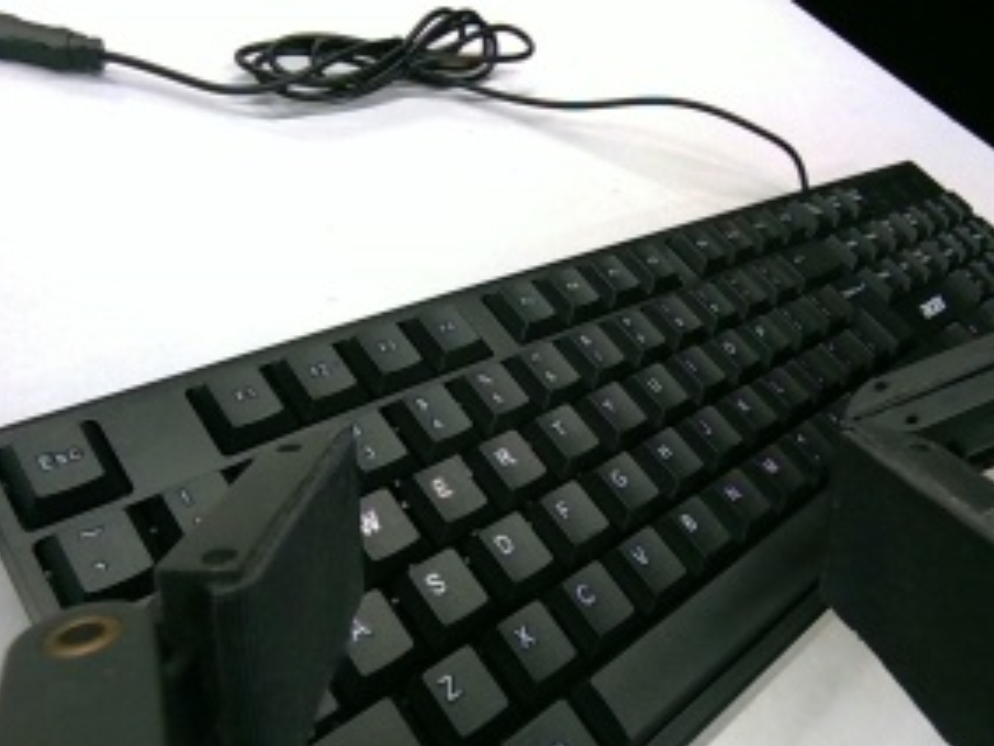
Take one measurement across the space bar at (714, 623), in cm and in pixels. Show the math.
Physical span ≈ 1.6 cm
Edges: (694, 598), (738, 653)
Apparent span = √((738 − 694)² + (653 − 598)²) = 70 px
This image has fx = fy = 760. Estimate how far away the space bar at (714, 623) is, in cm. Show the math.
Distance = focal length × physical span ÷ apparent span = 760 × 1.6 ÷ 70 = 17.4 cm
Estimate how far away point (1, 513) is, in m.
0.140
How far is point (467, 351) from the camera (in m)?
0.200
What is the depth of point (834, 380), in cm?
24.9
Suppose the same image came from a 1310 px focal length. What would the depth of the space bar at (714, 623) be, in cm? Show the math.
Distance = focal length × physical span ÷ apparent span = 1310 × 1.6 ÷ 70 = 29.9 cm
